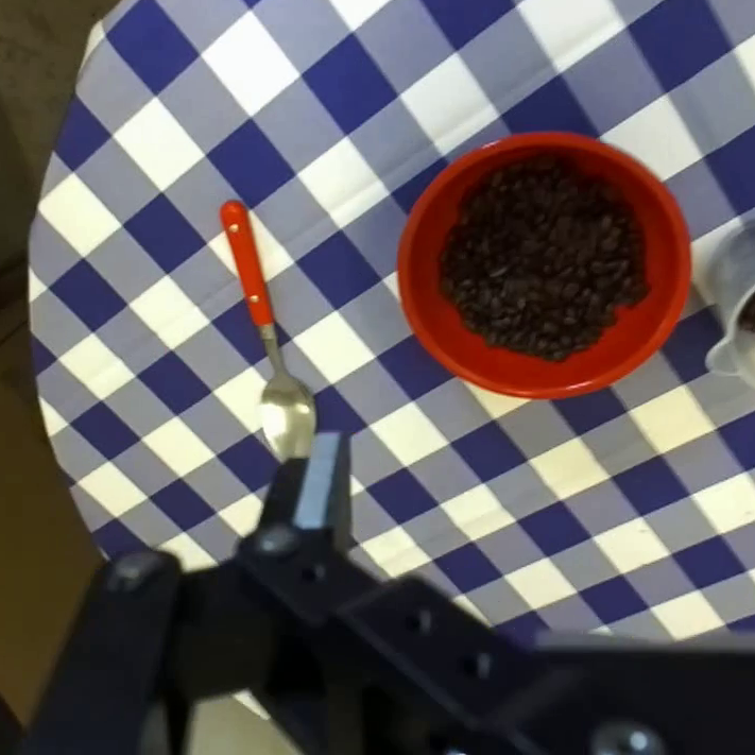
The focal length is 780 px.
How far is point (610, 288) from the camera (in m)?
0.468
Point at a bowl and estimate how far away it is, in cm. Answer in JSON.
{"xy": [504, 371], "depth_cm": 47.8}
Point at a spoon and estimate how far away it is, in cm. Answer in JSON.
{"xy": [288, 397], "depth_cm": 55.9}
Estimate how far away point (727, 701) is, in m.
0.087
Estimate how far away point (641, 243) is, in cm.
45.0
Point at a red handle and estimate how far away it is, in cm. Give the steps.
Pixel: (236, 222)
Edges: (231, 200), (262, 324)
Apparent size = √((262 − 231)² + (324 − 200)²) = 128 px
True size ≈ 8.4 cm
Depth = focal length × true size / apparent size = 780 × 8.4 / 128 = 51.2 cm
